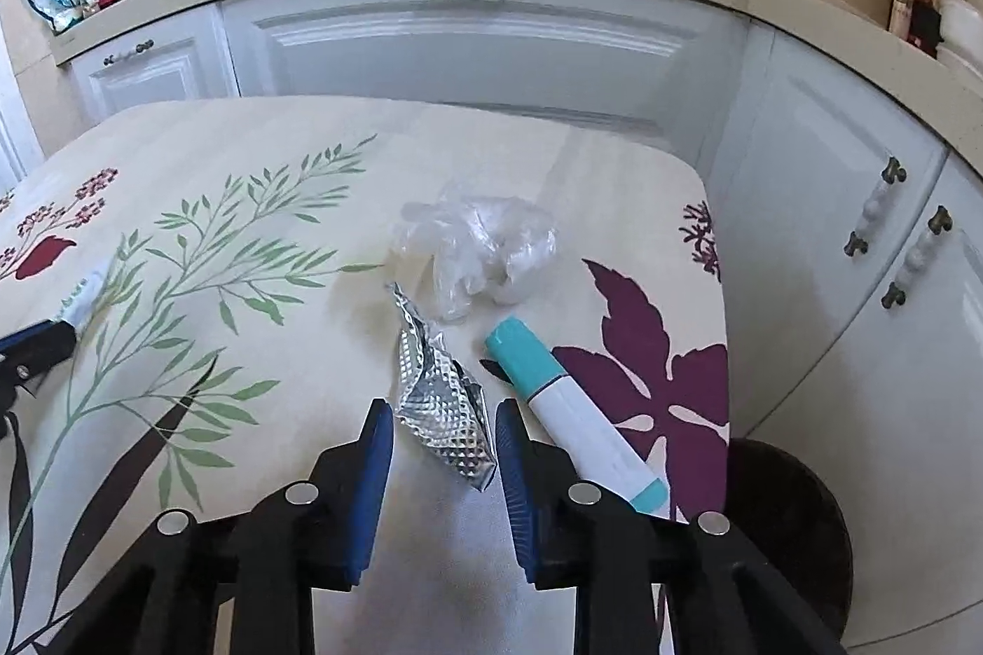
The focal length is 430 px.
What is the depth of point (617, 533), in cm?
6.7
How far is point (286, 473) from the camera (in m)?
0.14
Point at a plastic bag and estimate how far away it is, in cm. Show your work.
Pixel: (492, 246)
Endpoints: (463, 195), (494, 300)
Span in the image = √((494 - 463)² + (300 - 195)²) = 109 px
True span ≈ 4.6 cm
Depth = focal length × true span / span in the image = 430 × 4.6 / 109 = 18.1 cm
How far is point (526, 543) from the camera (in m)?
0.07
